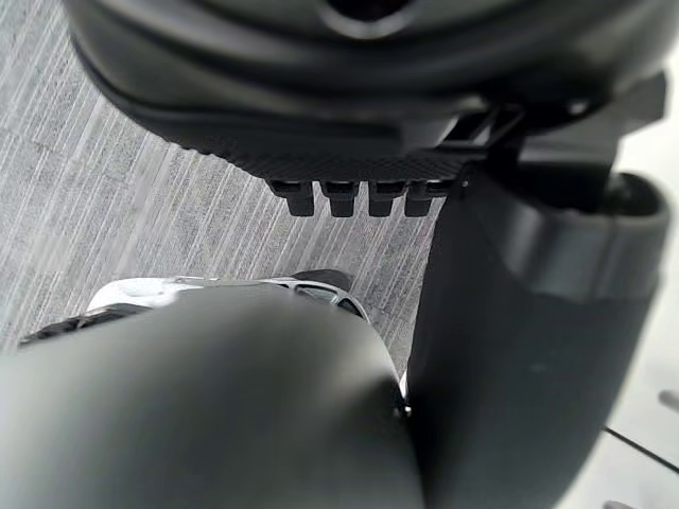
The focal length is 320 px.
Check the photo: how much farther is point (498, 493) than point (180, 33)?
[1] 1.7 inches [2] 0.9 inches
[2] 0.9 inches
Find the depth of the grey striped floor located at (106, 211).
[1] 24.0 inches [2] 11.6 inches [3] 5.6 inches
[1] 24.0 inches
Compare the depth of point (30, 59) and point (231, 304). Which is farther?
[1] point (30, 59) [2] point (231, 304)
[1] point (30, 59)
camera to point (150, 251) distance pls
[1] 5.9 inches [2] 49.5 inches [3] 24.3 inches [4] 11.9 inches
[3] 24.3 inches
So is point (126, 221) further from the camera than 45 inches, would you say?
[1] No [2] Yes
[1] No
Estimate the camera's range to point (25, 290).
[1] 24.4 inches [2] 12.9 inches [3] 6.9 inches
[1] 24.4 inches
